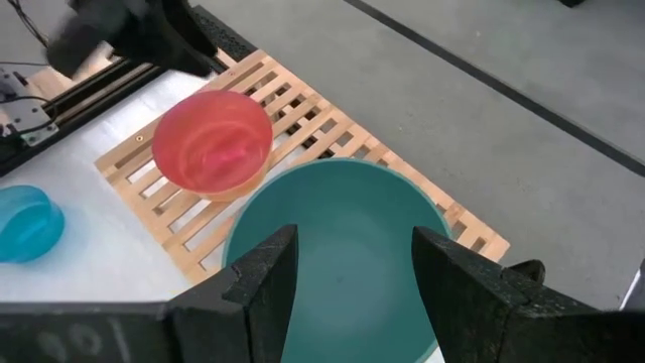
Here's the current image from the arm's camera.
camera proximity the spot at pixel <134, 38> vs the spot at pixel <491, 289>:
the spot at pixel <491, 289>
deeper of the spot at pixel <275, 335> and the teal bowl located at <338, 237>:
the teal bowl located at <338, 237>
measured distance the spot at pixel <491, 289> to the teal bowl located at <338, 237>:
0.209 meters
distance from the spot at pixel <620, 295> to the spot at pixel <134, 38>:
1.798 meters
